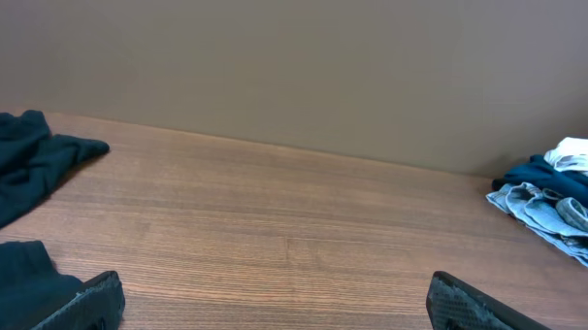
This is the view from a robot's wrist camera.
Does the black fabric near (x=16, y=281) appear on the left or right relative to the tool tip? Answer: left
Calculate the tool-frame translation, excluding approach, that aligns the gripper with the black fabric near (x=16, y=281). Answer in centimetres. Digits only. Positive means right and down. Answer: (-21.5, 11.9)
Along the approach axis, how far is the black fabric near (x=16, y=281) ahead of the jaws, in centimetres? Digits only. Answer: 12.0
